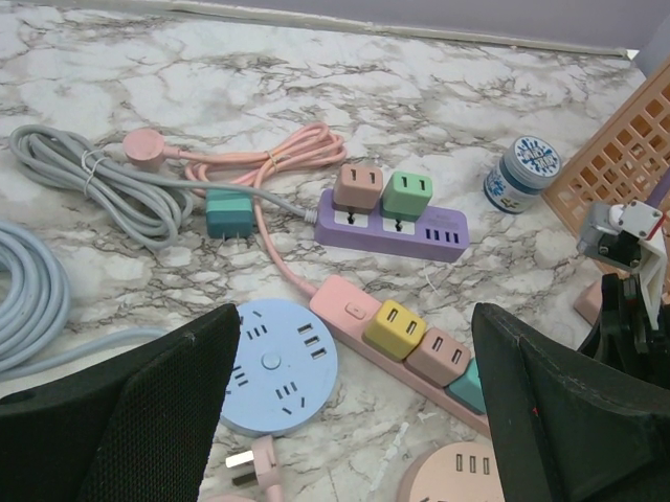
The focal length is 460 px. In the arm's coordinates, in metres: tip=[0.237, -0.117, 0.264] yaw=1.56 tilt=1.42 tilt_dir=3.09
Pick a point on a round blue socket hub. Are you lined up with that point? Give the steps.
Round blue socket hub: pixel (283, 381)
Where the gripper would land, going straight down: (283, 436)
Error right in the image ≈ -0.005 m
Error up in the image ≈ 0.039 m
Image right, in the arm's axes = (cos(yaw), sin(yaw)) = (cos(1.56), sin(1.56)) = (0.011, 1.000)
Image up, in the arm's axes = (-sin(yaw), cos(yaw)) = (-1.000, 0.011)
Move = error right × image right + error up × image up = -0.005 × (0.011, 1.000) + 0.039 × (-1.000, 0.011) = (-0.039, -0.005) m
New position = tip + move = (0.237, -0.117) + (-0.039, -0.005) = (0.198, -0.122) m
Distance to move = √((-0.039)² + (-0.005)²) = 0.039 m
Lined up (within 0.02 m)? 0.039 ≥ 0.02, so no
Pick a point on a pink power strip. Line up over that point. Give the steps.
Pink power strip: pixel (344, 305)
Where the gripper would land, going straight down: (283, 436)
Error right in the image ≈ 0.044 m
Error up in the image ≈ 0.110 m
Image right, in the arm's axes = (cos(yaw), sin(yaw)) = (cos(1.56), sin(1.56)) = (0.011, 1.000)
Image up, in the arm's axes = (-sin(yaw), cos(yaw)) = (-1.000, 0.011)
Move = error right × image right + error up × image up = 0.044 × (0.011, 1.000) + 0.110 × (-1.000, 0.011) = (-0.110, 0.045) m
New position = tip + move = (0.237, -0.117) + (-0.110, 0.045) = (0.127, -0.072) m
Distance to move = √((-0.110)² + 0.045²) = 0.119 m
Lined up already (within 0.02 m)? 0.119 ≥ 0.02, so no
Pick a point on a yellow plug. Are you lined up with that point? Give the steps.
Yellow plug: pixel (397, 328)
Where the gripper would land, going straight down: (283, 436)
Error right in the image ≈ 0.076 m
Error up in the image ≈ 0.073 m
Image right, in the arm's axes = (cos(yaw), sin(yaw)) = (cos(1.56), sin(1.56)) = (0.011, 1.000)
Image up, in the arm's axes = (-sin(yaw), cos(yaw)) = (-1.000, 0.011)
Move = error right × image right + error up × image up = 0.076 × (0.011, 1.000) + 0.073 × (-1.000, 0.011) = (-0.072, 0.077) m
New position = tip + move = (0.237, -0.117) + (-0.072, 0.077) = (0.165, -0.040) m
Distance to move = √((-0.072)² + 0.077²) = 0.105 m
Lined up (within 0.02 m)? 0.105 ≥ 0.02, so no
